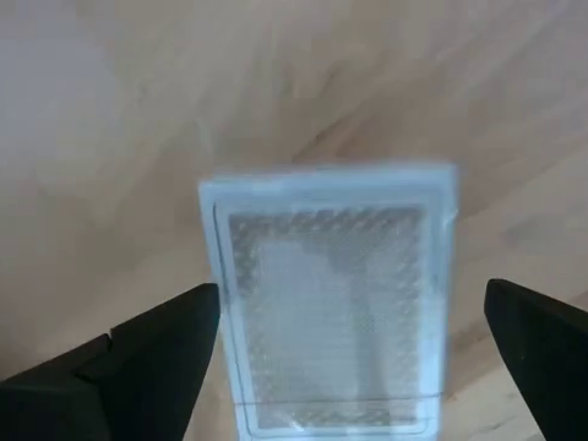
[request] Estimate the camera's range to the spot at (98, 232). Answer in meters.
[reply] The spot at (98, 232) sits about 0.136m away.
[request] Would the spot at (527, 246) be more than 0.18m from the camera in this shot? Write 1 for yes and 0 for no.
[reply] 0
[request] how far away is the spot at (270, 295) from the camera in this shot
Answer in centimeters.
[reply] It's 13.1cm away.
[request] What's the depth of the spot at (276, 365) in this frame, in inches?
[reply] It's 5.5in away.
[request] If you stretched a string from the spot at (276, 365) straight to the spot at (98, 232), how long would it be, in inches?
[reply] Just about 3.0in.
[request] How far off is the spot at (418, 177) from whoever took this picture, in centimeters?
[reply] 11.4cm, roughly.
